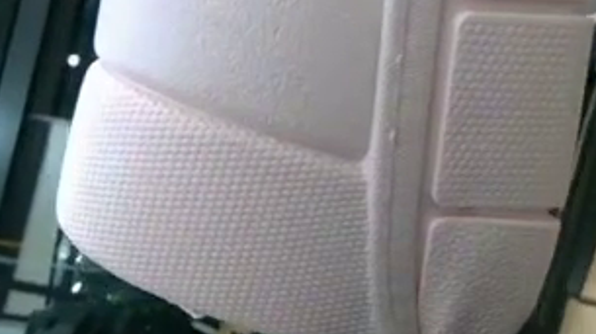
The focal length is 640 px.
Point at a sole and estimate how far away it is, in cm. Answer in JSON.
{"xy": [323, 141], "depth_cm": 7.9}
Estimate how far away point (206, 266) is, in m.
0.08
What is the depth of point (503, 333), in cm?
8.6
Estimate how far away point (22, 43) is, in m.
4.25
